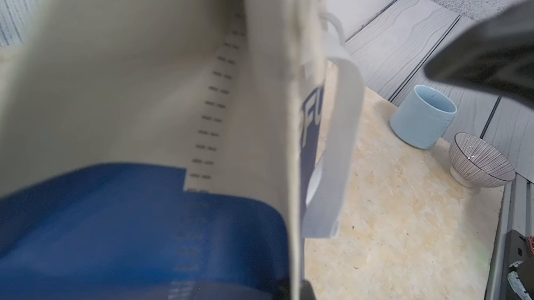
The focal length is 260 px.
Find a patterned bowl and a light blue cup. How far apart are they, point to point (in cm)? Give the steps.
Patterned bowl: at (480, 168), depth: about 46.4 cm
Light blue cup: at (423, 117), depth: about 49.5 cm
Offset across the image: about 12.0 cm
Depth offset = 49.5 - 46.4 = 3.1 cm
Total distance = sqrt(offset across the image^2 + depth offset^2) = sqrt(12.0^2 + 3.1^2) = 12.4 cm
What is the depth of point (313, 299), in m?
0.082
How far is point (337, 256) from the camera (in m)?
0.309
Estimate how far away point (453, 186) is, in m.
0.475
